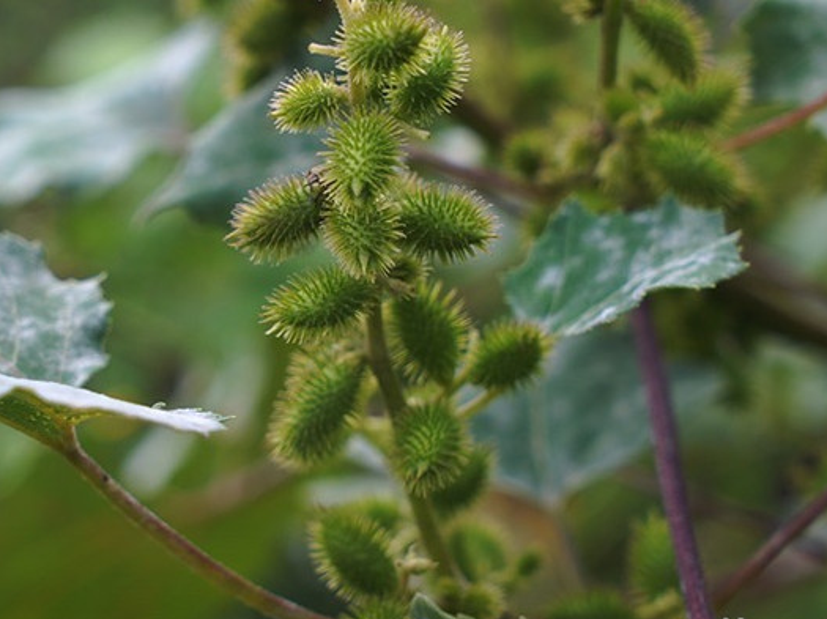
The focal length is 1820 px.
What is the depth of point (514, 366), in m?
0.309
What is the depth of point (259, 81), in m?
0.408
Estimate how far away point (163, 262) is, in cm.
64.0
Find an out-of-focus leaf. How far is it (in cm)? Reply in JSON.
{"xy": [84, 123], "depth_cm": 50.9}
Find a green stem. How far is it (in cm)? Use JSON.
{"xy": [399, 411], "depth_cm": 30.4}
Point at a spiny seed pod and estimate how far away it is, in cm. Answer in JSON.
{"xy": [315, 408], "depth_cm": 30.3}
